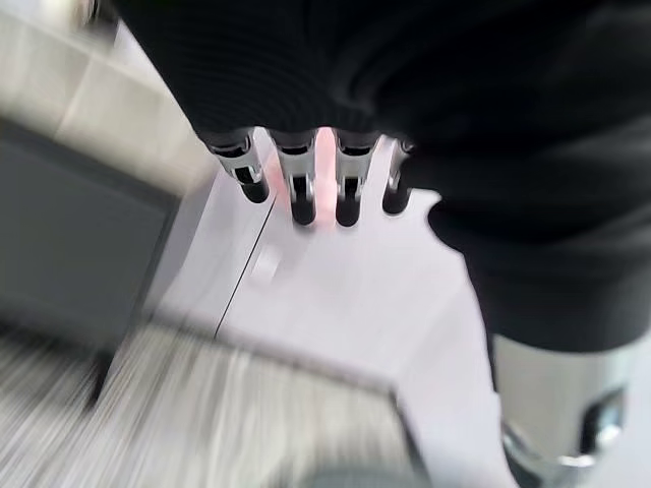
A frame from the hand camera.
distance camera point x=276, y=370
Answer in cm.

102.6 centimetres

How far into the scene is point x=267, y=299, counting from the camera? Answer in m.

1.083 metres

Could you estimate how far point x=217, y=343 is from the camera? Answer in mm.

1001 millimetres

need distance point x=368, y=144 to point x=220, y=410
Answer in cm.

86.2 centimetres

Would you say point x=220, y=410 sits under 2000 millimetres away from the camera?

yes

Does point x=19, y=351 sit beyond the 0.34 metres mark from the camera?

yes

